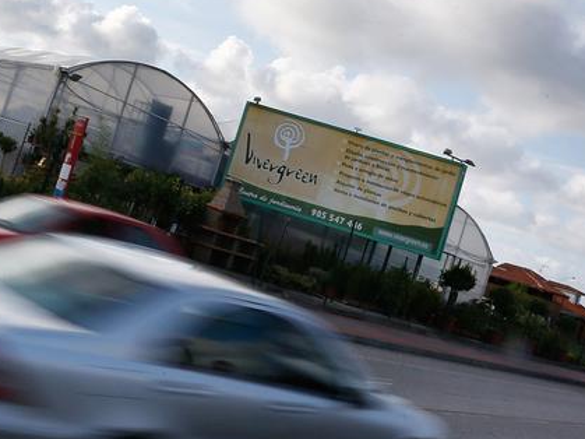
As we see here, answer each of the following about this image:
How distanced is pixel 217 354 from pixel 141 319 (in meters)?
0.54

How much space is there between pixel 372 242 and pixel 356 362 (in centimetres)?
2843

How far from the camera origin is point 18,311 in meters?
4.76

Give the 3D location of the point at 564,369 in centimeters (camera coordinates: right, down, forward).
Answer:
(1076, 589, 3596)

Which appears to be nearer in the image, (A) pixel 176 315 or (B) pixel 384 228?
(A) pixel 176 315

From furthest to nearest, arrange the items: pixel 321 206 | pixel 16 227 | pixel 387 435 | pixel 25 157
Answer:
pixel 321 206, pixel 25 157, pixel 16 227, pixel 387 435

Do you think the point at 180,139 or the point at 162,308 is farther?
the point at 180,139

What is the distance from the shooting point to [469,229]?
139ft

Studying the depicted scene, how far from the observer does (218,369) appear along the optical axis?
16.7 ft

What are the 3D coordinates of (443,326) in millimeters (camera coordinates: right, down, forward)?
(5614, 3946, 33756)

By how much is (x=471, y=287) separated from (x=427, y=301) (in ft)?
9.37

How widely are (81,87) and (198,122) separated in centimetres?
506

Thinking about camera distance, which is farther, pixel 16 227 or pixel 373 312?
pixel 373 312

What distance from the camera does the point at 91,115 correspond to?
2838 centimetres

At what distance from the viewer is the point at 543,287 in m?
64.1

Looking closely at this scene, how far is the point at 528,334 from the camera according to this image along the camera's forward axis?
37243 mm

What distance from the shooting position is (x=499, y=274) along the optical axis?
63.5 meters

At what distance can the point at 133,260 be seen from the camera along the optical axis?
5421 millimetres

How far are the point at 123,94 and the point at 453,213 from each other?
12734 mm

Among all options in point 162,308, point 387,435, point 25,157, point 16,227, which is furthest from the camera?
point 25,157

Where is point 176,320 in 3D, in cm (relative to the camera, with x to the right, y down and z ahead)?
(-63, 55, 491)

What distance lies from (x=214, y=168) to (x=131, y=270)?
27116 mm

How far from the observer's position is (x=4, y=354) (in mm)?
4330
